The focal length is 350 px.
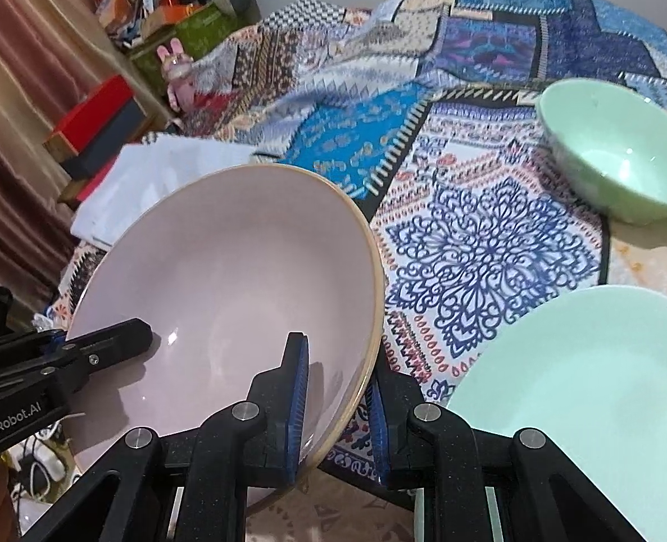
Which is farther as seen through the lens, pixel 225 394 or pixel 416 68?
pixel 416 68

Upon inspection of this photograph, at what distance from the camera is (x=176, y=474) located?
0.210 feet

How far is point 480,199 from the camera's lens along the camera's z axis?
23.5 cm

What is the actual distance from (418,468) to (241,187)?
139mm

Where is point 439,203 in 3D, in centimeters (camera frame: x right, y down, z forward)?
(7.8, -4.9, 24.3)

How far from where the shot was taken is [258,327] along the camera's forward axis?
0.164 meters

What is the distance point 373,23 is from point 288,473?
788 millimetres

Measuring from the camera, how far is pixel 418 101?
32.3cm

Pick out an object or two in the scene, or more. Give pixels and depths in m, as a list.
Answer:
- tablecloth (481, 249): 0.209 m
- green plate (610, 395): 0.123 m
- green bowl (621, 165): 0.200 m
- pink bowl (228, 277): 0.176 m

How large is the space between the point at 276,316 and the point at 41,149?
1.514m

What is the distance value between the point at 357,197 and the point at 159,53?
0.905 meters

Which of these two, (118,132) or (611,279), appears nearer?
(611,279)

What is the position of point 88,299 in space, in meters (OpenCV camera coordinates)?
(-0.131, 0.016, 0.152)

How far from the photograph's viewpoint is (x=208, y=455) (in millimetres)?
62

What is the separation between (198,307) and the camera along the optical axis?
178 mm

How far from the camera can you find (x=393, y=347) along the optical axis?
0.195 metres

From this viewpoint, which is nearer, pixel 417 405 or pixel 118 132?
pixel 417 405

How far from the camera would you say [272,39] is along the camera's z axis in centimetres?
75.4
